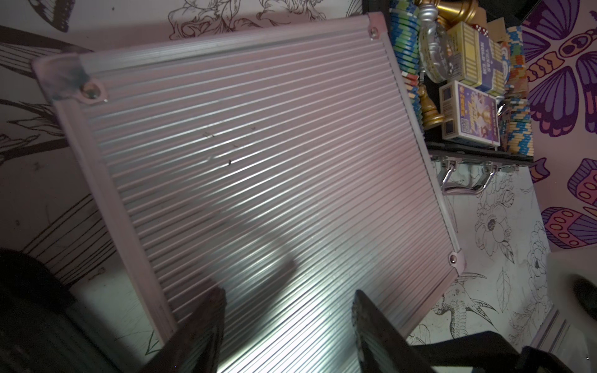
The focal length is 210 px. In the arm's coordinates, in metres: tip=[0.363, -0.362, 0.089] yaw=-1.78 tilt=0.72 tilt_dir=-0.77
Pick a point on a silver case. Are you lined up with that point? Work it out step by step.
Silver case: at (258, 154)
Going straight down, the gripper lands at: (277, 289)
Error right in the picture ~ -0.011 m
Error up in the picture ~ 0.066 m
Picture right, in the arm's axes = (cos(yaw), sin(yaw)) = (cos(-1.78), sin(-1.78)) = (-0.208, -0.978)
Picture up, in the arm's axes = (-sin(yaw), cos(yaw)) = (0.978, -0.208)
Move = error right * picture right + error up * picture up = -0.011 * (-0.208, -0.978) + 0.066 * (0.978, -0.208) = (0.067, -0.003) m
New position = tip + move = (0.363, -0.362) + (0.067, -0.003) = (0.430, -0.365) m
Length of the move = sqrt(0.067**2 + (-0.003)**2) = 0.067 m
Lined up (within 0.02 m)? 0.067 >= 0.02, so no
